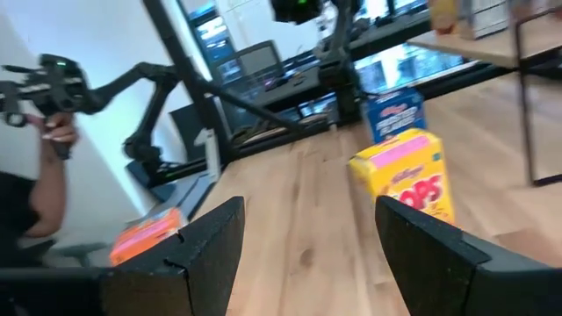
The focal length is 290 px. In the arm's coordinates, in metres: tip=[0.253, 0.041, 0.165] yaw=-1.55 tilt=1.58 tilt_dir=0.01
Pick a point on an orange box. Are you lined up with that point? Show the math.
Orange box: at (141, 236)
Where the gripper would land if lowered vertically: below the picture
Gap right in the picture ≈ -0.191 m
Gap up in the picture ≈ 0.151 m
Picture right, in the arm's axes = (cos(yaw), sin(yaw)) = (cos(-1.55), sin(-1.55)) = (0.021, -1.000)
Picture up, in the arm's axes = (-sin(yaw), cos(yaw)) = (1.000, 0.021)
Move = gap right × picture right + gap up × picture up = -0.191 × (0.021, -1.000) + 0.151 × (1.000, 0.021) = (0.147, 0.194) m
Goal = tip + move = (0.253, 0.041) + (0.147, 0.194) = (0.400, 0.235) m
Length of the move = √(0.147² + 0.194²) = 0.243 m
Lined up (within 0.02 m)? 0.243 ≥ 0.02, so no
